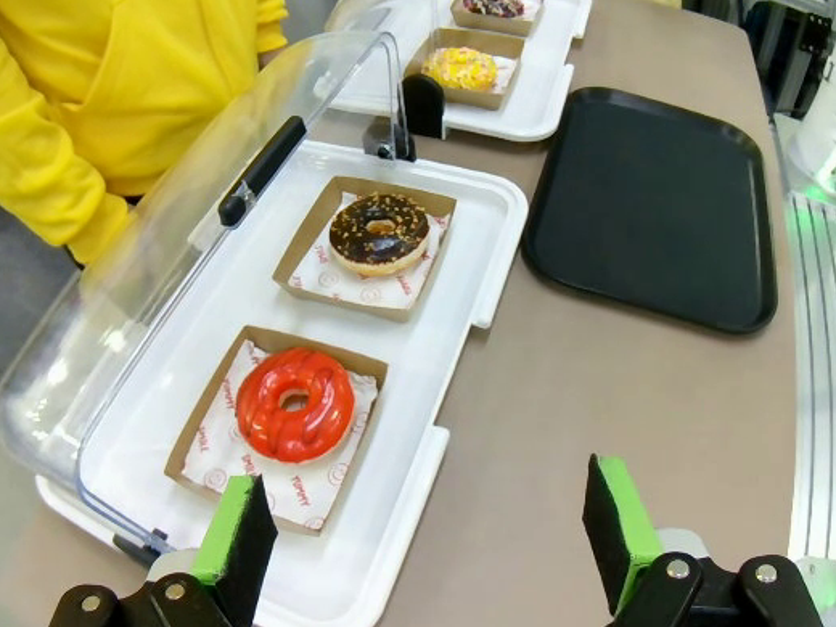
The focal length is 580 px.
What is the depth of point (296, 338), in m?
0.466
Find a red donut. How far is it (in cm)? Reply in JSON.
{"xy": [288, 436], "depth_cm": 41.3}
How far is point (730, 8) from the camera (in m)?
1.471
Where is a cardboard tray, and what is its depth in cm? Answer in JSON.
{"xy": [441, 206], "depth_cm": 55.7}
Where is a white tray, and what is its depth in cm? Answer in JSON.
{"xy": [327, 581], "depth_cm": 38.1}
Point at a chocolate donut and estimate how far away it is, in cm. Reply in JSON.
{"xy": [380, 232], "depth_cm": 53.0}
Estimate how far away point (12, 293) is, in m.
1.864
